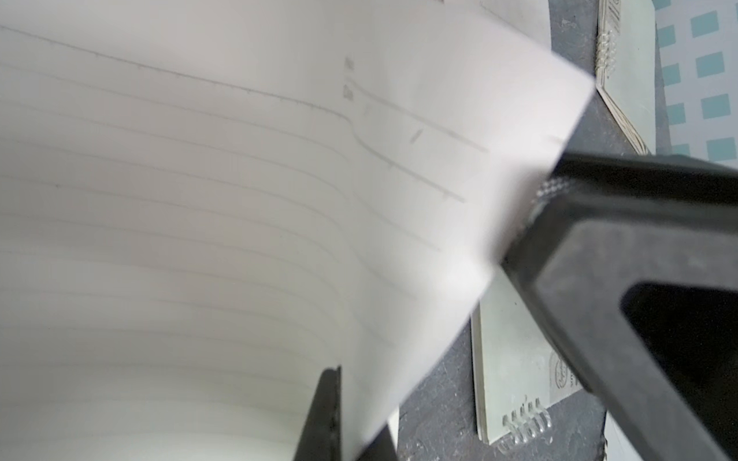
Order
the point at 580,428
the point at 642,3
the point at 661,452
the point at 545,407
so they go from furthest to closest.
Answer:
the point at 642,3
the point at 580,428
the point at 545,407
the point at 661,452

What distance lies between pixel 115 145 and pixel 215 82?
0.039 metres

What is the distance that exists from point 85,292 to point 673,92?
2.599 ft

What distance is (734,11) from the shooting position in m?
0.565

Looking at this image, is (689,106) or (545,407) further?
(689,106)

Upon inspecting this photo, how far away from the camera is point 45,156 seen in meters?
0.097

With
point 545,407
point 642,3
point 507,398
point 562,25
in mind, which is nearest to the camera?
point 507,398

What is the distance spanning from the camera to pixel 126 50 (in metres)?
0.109

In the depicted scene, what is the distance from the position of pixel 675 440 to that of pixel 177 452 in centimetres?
12.6

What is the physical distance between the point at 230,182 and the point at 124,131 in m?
0.035

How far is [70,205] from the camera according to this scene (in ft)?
0.332

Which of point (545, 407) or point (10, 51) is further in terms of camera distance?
point (545, 407)

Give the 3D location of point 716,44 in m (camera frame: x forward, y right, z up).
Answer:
(0.583, 0.512, 0.261)

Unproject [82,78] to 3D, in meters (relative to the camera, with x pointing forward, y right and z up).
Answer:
(0.102, -0.083, 0.041)

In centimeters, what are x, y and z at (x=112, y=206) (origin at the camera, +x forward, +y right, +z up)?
(10.8, -7.5, 0.7)

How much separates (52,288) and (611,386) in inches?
5.06

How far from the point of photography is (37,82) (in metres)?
0.095

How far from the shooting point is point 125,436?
0.379ft

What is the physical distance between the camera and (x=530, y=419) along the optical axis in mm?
257

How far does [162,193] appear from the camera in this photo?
0.116m

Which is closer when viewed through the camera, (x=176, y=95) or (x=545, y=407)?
(x=176, y=95)

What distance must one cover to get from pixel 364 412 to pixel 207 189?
0.082 metres

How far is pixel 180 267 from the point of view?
0.121 metres
